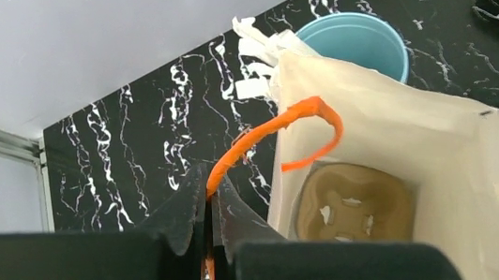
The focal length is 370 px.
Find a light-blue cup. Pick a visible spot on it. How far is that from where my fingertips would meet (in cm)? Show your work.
Where the fingertips would meet: pixel (212, 177), depth ≈ 14.9 cm
Light-blue cup: pixel (362, 39), depth ≈ 35.3 cm
Ahead = object depth - fingertip depth = 35.3 - 14.9 = 20.4 cm
Right of the fingertips ≈ 14.3 cm
Down from the fingertips ≈ -10.7 cm
Distance = sqrt(ahead^2 + right^2 + down^2) = sqrt(20.4^2 + 14.3^2 + (-10.7)^2) = 27.1 cm
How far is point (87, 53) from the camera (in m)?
0.512
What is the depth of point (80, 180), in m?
0.580
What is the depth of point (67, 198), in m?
0.578
